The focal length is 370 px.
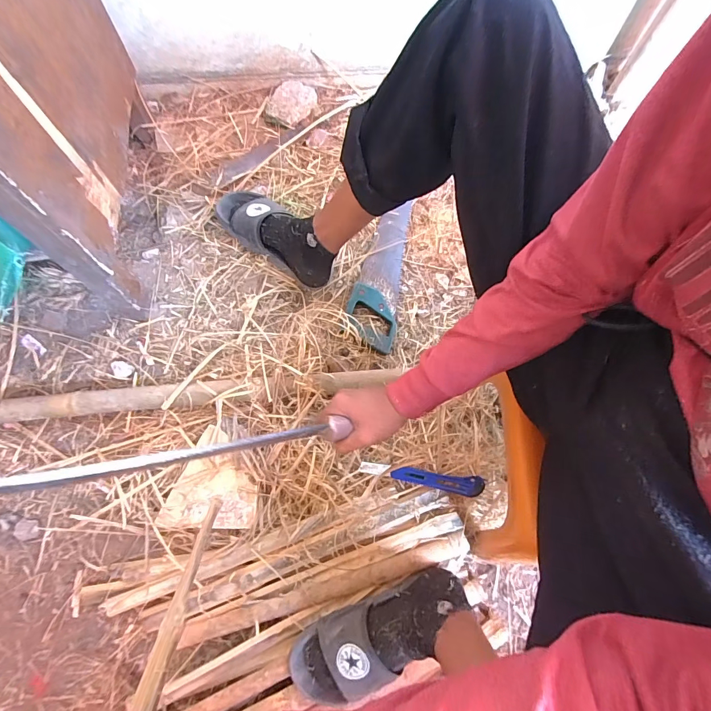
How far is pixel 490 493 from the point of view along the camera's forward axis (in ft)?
1.872

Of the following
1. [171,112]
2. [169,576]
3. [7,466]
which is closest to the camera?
[169,576]

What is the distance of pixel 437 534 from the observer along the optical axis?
21.67 inches

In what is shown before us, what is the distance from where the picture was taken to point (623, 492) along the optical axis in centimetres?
34.1

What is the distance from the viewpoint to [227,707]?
493 millimetres

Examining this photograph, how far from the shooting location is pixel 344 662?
1.552 feet

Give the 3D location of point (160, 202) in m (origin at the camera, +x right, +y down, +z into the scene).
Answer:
(-0.381, -0.298, 0.727)

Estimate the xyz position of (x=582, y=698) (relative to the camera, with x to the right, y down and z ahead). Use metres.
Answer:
(0.120, 0.181, 0.197)

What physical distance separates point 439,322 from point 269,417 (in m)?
0.360

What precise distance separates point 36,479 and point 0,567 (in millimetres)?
513

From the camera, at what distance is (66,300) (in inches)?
26.48

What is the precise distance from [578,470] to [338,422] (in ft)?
0.825

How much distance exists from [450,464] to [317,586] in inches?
10.58

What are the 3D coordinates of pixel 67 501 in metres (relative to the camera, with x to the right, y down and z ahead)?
(-0.465, 0.237, 0.603)

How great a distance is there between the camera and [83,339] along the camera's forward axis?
678 mm

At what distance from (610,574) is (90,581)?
2.287ft

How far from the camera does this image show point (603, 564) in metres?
0.326

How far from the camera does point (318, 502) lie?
59.7 centimetres

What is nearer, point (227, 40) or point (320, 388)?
point (320, 388)

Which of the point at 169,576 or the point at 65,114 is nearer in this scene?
the point at 65,114

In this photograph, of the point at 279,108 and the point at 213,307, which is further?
the point at 279,108

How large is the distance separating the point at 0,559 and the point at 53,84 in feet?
2.276

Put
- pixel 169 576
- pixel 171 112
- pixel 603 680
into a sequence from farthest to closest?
pixel 171 112, pixel 169 576, pixel 603 680
